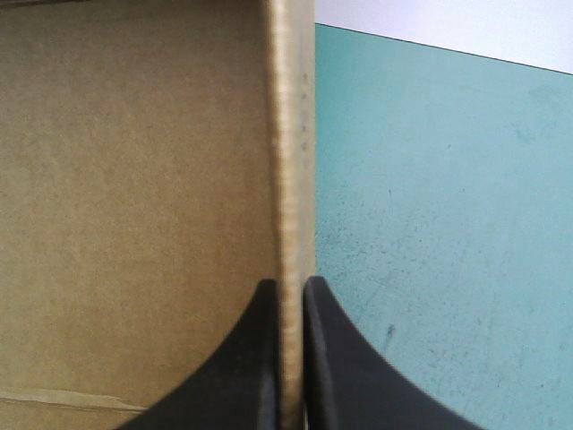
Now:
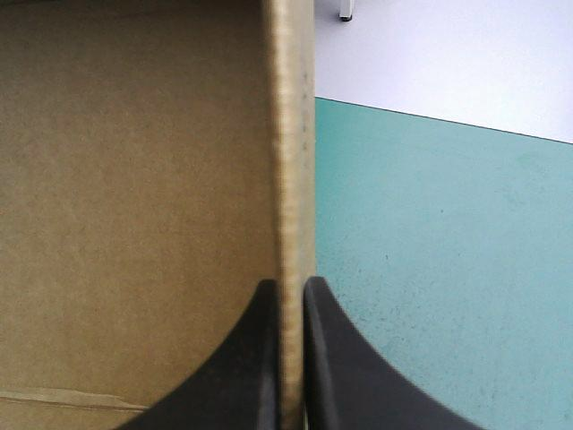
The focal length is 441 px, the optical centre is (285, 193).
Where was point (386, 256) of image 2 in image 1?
[389, 191]
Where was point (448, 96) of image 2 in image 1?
[462, 24]
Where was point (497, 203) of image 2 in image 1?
[506, 138]
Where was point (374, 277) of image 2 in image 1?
[376, 211]
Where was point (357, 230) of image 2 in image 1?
[361, 165]
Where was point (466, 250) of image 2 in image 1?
[472, 185]
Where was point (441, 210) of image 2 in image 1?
[448, 145]
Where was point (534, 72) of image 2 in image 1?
[554, 0]
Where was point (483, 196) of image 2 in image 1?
[493, 131]
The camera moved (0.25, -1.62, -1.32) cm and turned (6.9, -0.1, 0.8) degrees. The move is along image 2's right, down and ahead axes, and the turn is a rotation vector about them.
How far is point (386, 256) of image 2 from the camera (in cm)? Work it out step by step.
Same point in image 1: (389, 191)
Lens distortion: small
Corrected for the turn = (389, 191) rotated by (-6.9, 0.1, -0.8) degrees = (391, 243)
Disparity in y = 243 − 256 = -13 px
Pixels from centre = 243 − 193 = 50 px
Depth = (focal length × move down − pixels from centre × move ahead) / disparity = (441 × (-1.62) − 50 × (-1.32)) / (-13) = (-714.42 − (-66)) / (-13) = -648.42 / (-13) = 49.9 cm
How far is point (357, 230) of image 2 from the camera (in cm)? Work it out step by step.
Same point in image 1: (361, 165)
Lens distortion: small
Corrected for the turn = (361, 165) rotated by (-6.9, 0.1, -0.8) degrees = (362, 217)
Disparity in y = 217 − 230 = -13 px
Pixels from centre = 217 − 193 = 24 px
Depth = (focal length × move down − pixels from centre × move ahead) / disparity = (441 × (-1.62) − 24 × (-1.32)) / (-13) = (-714.42 − (-31.68)) / (-13) = -682.74 / (-13) = 52.5 cm
